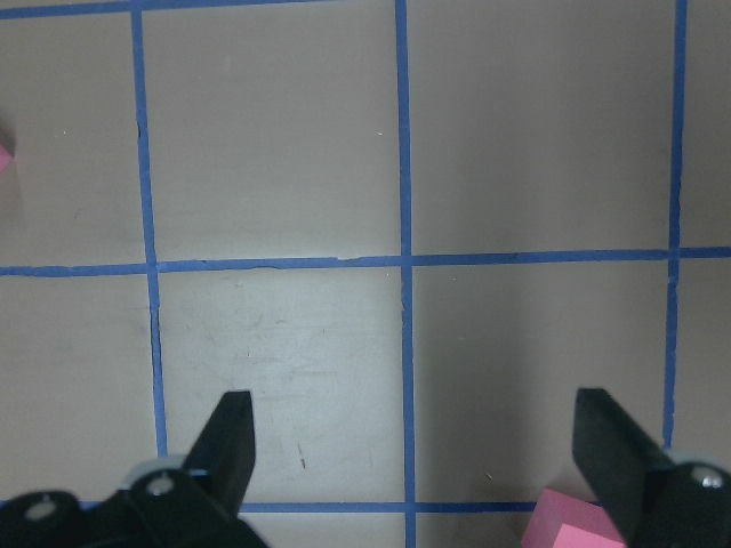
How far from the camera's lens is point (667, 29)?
463mm

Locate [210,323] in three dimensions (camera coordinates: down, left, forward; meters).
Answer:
(0.045, 0.148, 0.498)

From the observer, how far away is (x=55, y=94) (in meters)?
0.491

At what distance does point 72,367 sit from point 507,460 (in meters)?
0.421

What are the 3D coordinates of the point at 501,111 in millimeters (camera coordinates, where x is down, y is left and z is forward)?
(-147, -119, 474)

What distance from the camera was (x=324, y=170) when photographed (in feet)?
1.589

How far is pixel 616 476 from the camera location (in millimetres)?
116

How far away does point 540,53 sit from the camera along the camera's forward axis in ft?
1.540

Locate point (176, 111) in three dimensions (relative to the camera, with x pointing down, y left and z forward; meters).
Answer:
(-0.152, 0.177, 0.487)

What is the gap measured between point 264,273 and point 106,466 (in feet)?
0.800

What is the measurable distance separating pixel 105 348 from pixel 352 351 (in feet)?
0.772

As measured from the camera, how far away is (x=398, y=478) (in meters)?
0.499

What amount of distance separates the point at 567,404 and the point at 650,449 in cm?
40.4

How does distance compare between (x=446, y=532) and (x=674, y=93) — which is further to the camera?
(x=446, y=532)

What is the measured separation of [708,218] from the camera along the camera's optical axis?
0.469 m

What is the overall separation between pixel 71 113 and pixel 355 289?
1.020 ft

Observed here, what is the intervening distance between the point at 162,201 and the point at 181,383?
6.77 inches

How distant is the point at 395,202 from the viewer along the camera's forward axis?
19.01 inches

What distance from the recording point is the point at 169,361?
502 mm
